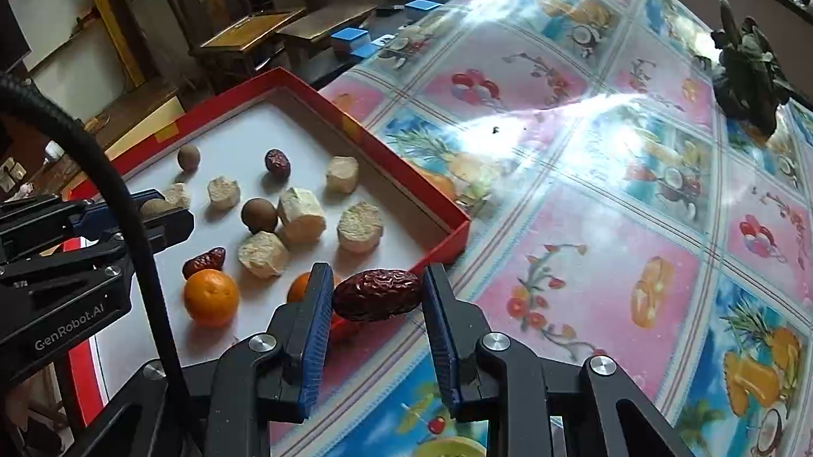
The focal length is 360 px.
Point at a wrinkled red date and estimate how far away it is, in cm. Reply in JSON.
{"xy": [378, 293], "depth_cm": 11.4}
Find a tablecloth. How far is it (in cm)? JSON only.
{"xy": [589, 214], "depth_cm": 21.2}
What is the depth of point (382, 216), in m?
0.24
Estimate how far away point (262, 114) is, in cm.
33.6
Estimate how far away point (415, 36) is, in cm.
35.8
